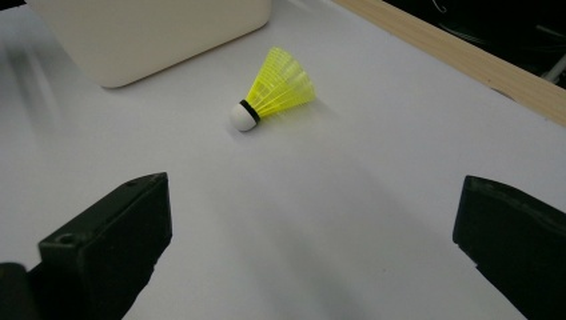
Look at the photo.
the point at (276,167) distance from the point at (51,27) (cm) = 23.8
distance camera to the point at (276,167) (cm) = 26.3
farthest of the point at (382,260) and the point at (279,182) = point at (279,182)
